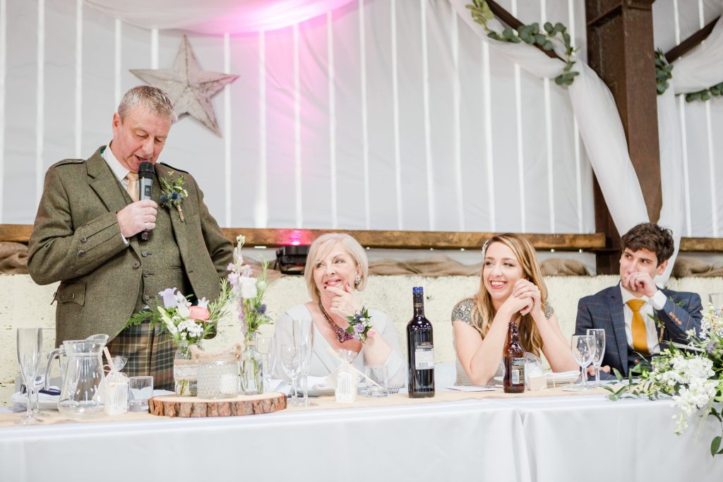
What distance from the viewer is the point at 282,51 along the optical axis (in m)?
4.05

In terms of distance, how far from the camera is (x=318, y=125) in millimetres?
4086

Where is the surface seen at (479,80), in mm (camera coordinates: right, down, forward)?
(749, -1015, 4473)

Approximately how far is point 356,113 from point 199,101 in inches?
35.9

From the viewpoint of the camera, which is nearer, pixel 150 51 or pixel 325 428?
pixel 325 428

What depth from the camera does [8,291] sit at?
336 centimetres

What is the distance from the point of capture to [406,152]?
4.24m

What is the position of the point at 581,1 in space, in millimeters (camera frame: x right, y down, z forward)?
(1466, -1601, 4707)

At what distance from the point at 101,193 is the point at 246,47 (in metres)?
1.86

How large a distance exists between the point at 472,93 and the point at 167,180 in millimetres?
2467

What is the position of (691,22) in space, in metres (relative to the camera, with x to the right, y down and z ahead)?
(2.28, -1.52, 4.89)

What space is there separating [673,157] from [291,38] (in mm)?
2401

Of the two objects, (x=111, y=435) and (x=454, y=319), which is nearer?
(x=111, y=435)

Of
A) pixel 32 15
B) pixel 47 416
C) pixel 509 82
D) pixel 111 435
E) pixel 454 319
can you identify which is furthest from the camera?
pixel 509 82

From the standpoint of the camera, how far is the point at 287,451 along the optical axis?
1.42m

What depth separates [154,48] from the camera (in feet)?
12.5

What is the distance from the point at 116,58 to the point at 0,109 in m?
0.63

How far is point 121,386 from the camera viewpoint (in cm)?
163

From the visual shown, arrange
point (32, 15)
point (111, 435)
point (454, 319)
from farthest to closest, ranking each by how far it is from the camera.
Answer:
point (32, 15) → point (454, 319) → point (111, 435)

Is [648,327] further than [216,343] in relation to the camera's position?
No

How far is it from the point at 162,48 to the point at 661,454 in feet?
10.5

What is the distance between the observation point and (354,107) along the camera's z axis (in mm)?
4160

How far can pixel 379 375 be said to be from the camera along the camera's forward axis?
1.88 meters
